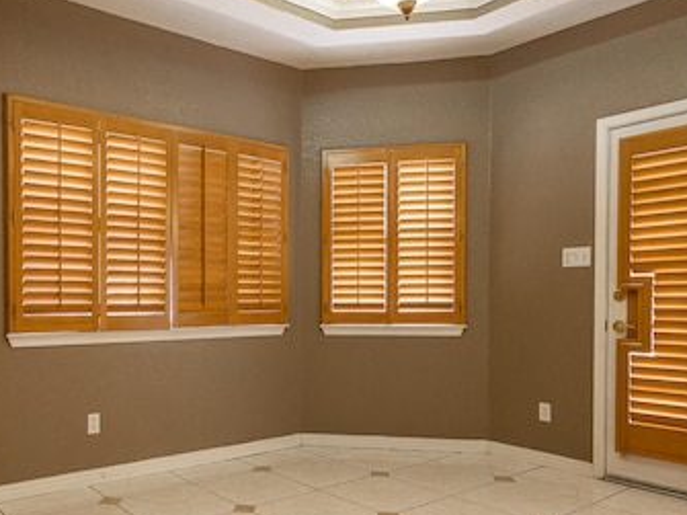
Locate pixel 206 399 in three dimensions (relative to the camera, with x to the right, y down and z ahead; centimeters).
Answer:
(-96, 98, 387)

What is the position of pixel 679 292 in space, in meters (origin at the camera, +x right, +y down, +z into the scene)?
(1.85, 0.22, 3.65)

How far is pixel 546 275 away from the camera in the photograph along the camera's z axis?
13.9 ft

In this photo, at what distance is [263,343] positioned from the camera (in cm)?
423

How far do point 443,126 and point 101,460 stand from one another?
3.33m

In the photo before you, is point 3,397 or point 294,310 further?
point 294,310

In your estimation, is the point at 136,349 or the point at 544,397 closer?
the point at 136,349

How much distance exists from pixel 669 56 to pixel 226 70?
268 centimetres

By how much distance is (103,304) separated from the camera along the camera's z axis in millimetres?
3350

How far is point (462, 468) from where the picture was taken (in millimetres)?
3991

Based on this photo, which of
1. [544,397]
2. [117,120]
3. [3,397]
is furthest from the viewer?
[544,397]

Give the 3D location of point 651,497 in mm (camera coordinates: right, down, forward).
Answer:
(1736, 1401, 3587)

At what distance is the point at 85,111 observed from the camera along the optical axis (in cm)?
336

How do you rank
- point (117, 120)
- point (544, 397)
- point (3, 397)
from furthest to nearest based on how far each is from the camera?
point (544, 397), point (117, 120), point (3, 397)

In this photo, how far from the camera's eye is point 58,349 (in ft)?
10.4

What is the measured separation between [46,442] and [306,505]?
155 centimetres

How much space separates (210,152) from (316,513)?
95.5 inches

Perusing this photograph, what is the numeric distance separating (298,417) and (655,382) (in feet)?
7.59

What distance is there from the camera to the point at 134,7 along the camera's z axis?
11.5 ft

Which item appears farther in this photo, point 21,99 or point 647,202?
point 647,202

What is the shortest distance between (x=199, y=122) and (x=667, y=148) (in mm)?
2822

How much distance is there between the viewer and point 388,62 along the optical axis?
4.56m

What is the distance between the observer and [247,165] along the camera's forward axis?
4194mm
